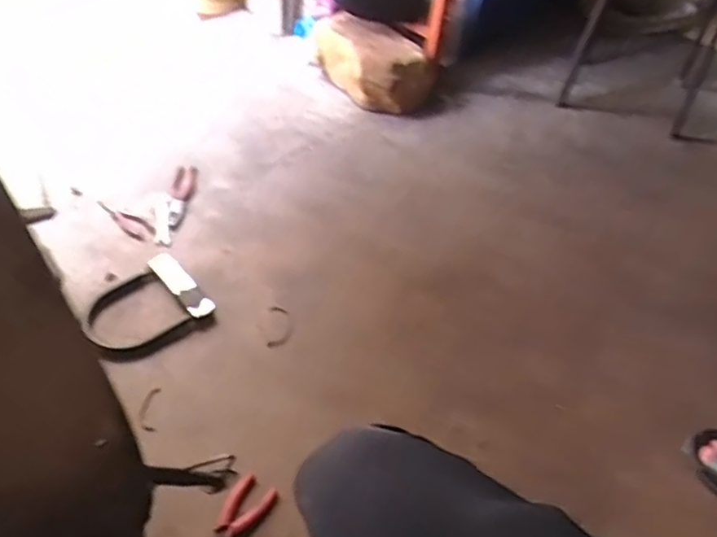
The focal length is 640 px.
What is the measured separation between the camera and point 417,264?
132.9cm

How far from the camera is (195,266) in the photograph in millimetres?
1269

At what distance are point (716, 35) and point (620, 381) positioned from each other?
1.627 m

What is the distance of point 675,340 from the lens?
1.259m

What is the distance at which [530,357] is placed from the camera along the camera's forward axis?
45.68 inches

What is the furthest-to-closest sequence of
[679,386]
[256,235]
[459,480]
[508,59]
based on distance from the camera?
[508,59] → [256,235] → [679,386] → [459,480]

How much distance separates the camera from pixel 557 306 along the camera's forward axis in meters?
1.276

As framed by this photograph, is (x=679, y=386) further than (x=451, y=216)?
No

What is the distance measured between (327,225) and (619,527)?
81.0cm

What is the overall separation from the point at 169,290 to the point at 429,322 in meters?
0.489

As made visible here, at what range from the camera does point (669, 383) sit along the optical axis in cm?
115.0

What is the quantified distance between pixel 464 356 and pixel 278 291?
36.5cm

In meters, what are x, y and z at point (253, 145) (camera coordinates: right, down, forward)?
(-0.281, -0.331, 1.704)

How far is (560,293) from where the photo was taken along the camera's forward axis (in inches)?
52.05

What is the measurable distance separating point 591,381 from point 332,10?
1.342m

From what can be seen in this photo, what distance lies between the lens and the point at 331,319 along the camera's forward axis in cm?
118.2

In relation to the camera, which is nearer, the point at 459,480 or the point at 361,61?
the point at 459,480

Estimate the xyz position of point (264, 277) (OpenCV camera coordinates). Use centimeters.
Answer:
(-18.4, 1.7, 124.5)

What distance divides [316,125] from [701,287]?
1.010m

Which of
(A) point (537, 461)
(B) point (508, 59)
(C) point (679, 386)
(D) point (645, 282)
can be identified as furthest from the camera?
(B) point (508, 59)

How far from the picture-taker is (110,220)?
132.9cm

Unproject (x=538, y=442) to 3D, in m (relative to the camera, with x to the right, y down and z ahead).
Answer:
(0.286, 0.277, 1.054)

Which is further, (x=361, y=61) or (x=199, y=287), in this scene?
(x=361, y=61)
